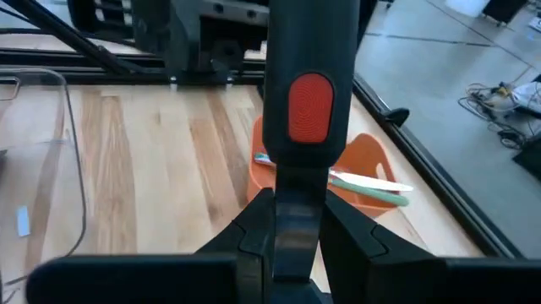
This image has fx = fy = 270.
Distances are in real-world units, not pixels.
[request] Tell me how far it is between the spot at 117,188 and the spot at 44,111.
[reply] about 0.188 m
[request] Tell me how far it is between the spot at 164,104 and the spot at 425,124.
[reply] about 2.440 m
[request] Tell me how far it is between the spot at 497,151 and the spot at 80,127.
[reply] about 2.986 m
